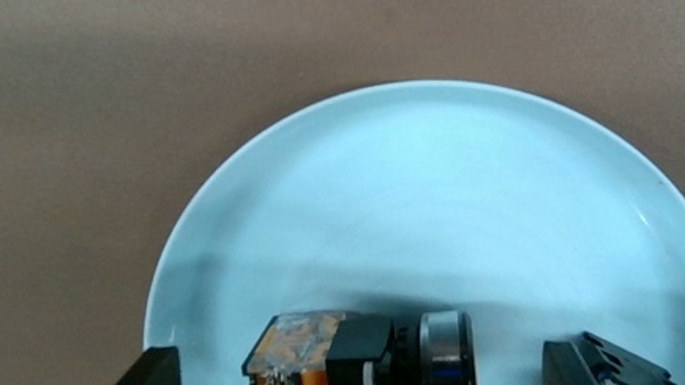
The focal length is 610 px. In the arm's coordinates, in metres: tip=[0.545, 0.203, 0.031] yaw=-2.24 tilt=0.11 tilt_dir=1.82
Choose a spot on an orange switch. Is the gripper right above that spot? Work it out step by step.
Orange switch: at (359, 384)
Spot straight below the gripper: (372, 327)
Error right in the picture ≈ -0.004 m
Error up in the picture ≈ -0.012 m
Picture right, in the arm's axes = (cos(yaw), sin(yaw)) = (cos(-2.24), sin(-2.24)) = (-0.620, -0.784)
Picture up, in the arm's axes = (-sin(yaw), cos(yaw)) = (0.784, -0.620)
Move = error right * picture right + error up * picture up = -0.004 * (-0.620, -0.784) + (-0.012) * (0.784, -0.620) = (-0.007, 0.011) m
New position = tip + move = (0.545, 0.203) + (-0.007, 0.011) = (0.538, 0.214) m
Distance to move = sqrt((-0.007)^2 + 0.011^2) = 0.013 m
Lined up (within 0.02 m)? 0.013 < 0.02, so yes
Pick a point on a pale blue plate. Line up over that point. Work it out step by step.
Pale blue plate: at (449, 199)
Spot straight below the gripper: (372, 327)
Error right in the picture ≈ 0.023 m
Error up in the picture ≈ 0.031 m
Picture right, in the arm's axes = (cos(yaw), sin(yaw)) = (cos(-2.24), sin(-2.24)) = (-0.620, -0.784)
Picture up, in the arm's axes = (-sin(yaw), cos(yaw)) = (0.784, -0.620)
Move = error right * picture right + error up * picture up = 0.023 * (-0.620, -0.784) + 0.031 * (0.784, -0.620) = (0.010, -0.037) m
New position = tip + move = (0.545, 0.203) + (0.010, -0.037) = (0.555, 0.166) m
Distance to move = sqrt(0.010^2 + (-0.037)^2) = 0.038 m
Already lined up (within 0.02 m)? 0.038 >= 0.02, so no
